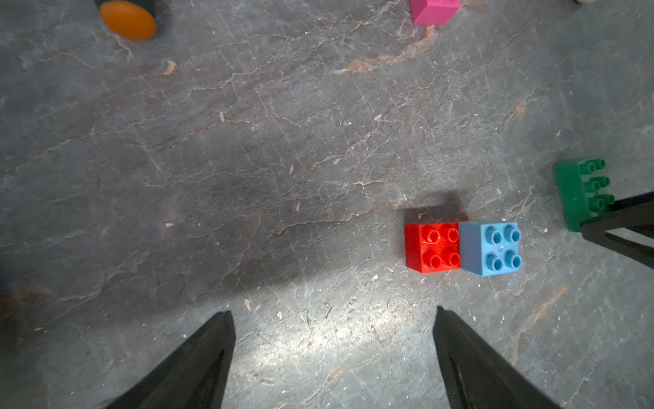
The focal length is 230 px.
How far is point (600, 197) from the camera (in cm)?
20.3
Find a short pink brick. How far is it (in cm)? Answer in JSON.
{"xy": [432, 16], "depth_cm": 18.4}
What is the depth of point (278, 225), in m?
0.152
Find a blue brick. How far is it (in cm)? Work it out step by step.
Position in the image: (489, 252)
Opposite edges: (489, 222), (491, 275)
Apparent span = sqrt((491 - 489)^2 + (275 - 222)^2) = 53 px
Physical span ≈ 3.2 cm
Depth = focal length * physical span / apparent span = 230 * 3.2 / 53 = 13.9 cm
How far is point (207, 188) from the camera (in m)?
0.142
